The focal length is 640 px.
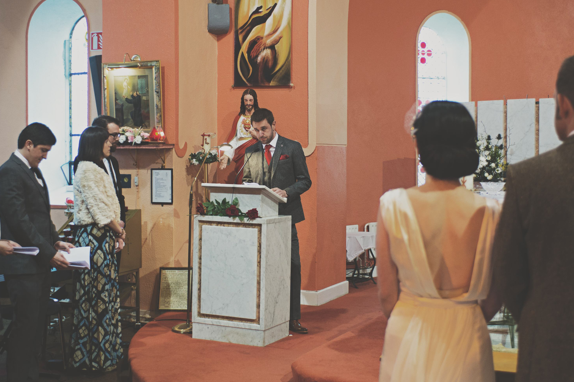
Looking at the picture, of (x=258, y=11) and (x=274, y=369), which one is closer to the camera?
(x=274, y=369)

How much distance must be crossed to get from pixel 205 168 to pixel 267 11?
1.80 m

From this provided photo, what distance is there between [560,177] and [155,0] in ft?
18.0

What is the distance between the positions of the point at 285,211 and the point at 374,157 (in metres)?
3.87

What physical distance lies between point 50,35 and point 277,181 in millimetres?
4929

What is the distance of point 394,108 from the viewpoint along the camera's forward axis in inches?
367

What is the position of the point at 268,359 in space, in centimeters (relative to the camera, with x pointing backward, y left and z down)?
(-465, 14, 122)

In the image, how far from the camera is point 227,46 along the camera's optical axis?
6.92 meters

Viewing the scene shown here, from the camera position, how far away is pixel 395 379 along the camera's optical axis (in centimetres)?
206

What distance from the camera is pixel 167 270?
20.9 ft

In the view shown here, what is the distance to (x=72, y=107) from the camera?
8.86m

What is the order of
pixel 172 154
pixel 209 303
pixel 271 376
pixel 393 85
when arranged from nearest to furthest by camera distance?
pixel 271 376 → pixel 209 303 → pixel 172 154 → pixel 393 85

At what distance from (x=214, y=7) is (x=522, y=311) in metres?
5.67

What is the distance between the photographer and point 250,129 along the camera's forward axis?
616 centimetres

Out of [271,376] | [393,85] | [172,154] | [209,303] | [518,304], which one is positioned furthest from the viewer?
[393,85]

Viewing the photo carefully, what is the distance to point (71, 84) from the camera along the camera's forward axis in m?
8.87

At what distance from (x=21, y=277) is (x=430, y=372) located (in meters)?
2.89

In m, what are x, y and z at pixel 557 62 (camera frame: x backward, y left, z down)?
(-9.52, -4.02, -1.92)

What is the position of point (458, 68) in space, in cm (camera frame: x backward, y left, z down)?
(-981, -263, -189)

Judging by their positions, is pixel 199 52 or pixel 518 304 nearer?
pixel 518 304

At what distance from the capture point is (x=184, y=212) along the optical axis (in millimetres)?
6485

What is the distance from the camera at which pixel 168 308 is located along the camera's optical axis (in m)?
6.30

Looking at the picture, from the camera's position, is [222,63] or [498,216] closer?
[498,216]
